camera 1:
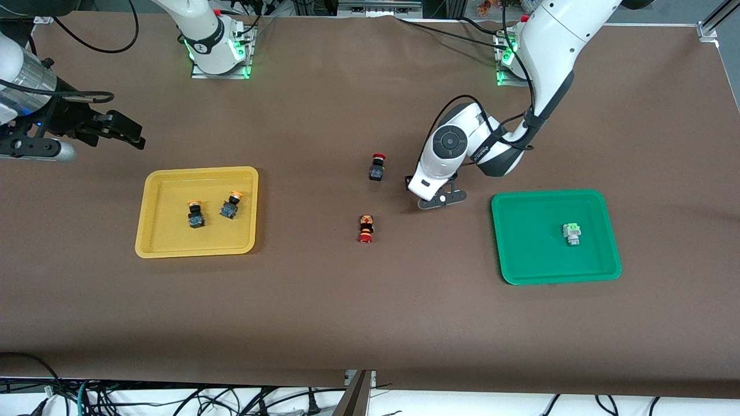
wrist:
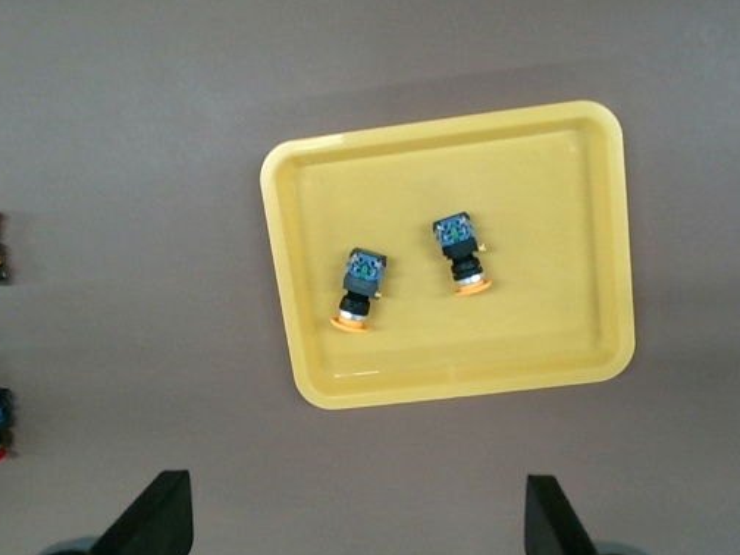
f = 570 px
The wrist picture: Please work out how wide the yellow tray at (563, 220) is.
33.3 centimetres

